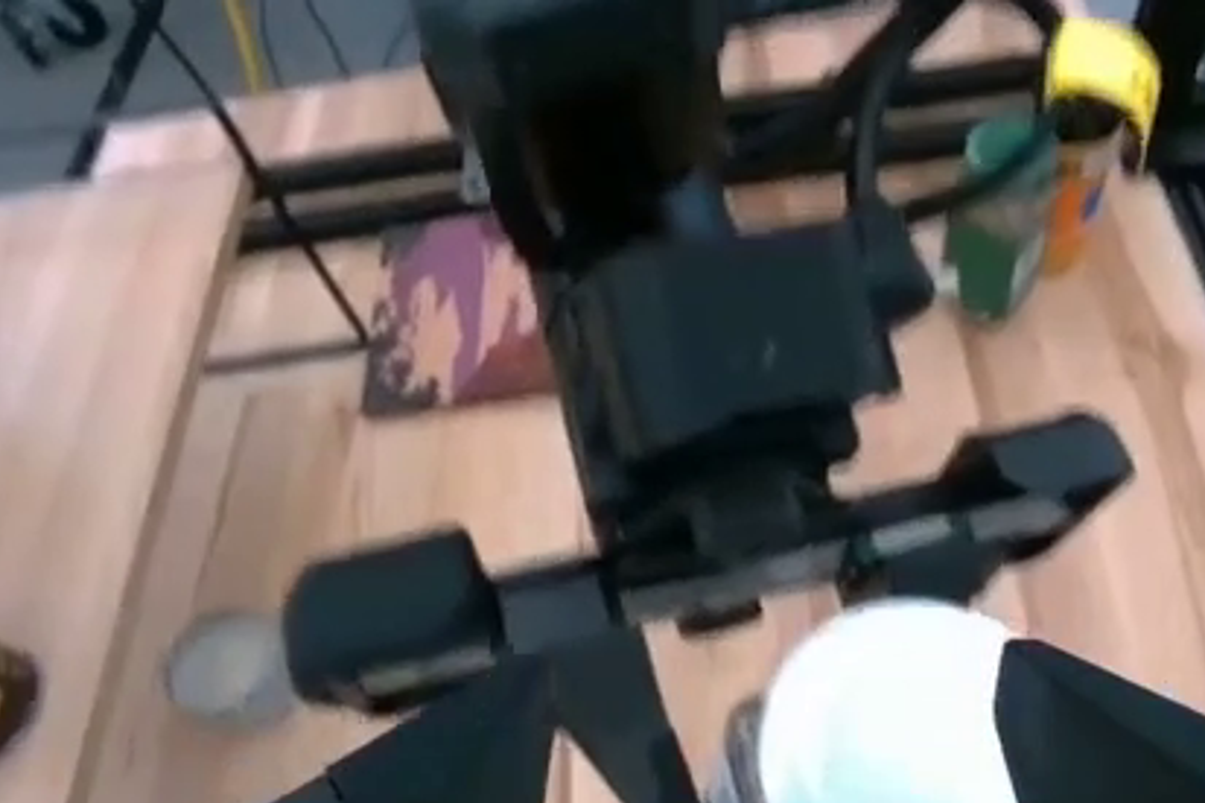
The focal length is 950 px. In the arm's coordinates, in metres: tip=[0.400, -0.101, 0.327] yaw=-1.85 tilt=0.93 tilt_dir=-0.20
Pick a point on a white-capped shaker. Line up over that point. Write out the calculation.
White-capped shaker: at (888, 786)
Spot straight below the gripper: (775, 742)
Gap right in the picture ≈ 0.014 m
Gap up in the picture ≈ -0.005 m
Picture right, in the arm's axes = (cos(yaw), sin(yaw)) = (cos(-1.85), sin(-1.85)) = (-0.276, -0.961)
Picture up, in the arm's axes = (-sin(yaw), cos(yaw)) = (0.961, -0.276)
Move = gap right × picture right + gap up × picture up = 0.014 × (-0.276, -0.961) + (-0.005) × (0.961, -0.276) = (-0.009, -0.012) m
Goal = tip + move = (0.400, -0.101) + (-0.009, -0.012) = (0.391, -0.113) m
Length of the move = √((-0.009)² + (-0.012)²) = 0.015 m
Lined up before the move (within 0.02 m)? 0.015 < 0.02, so yes
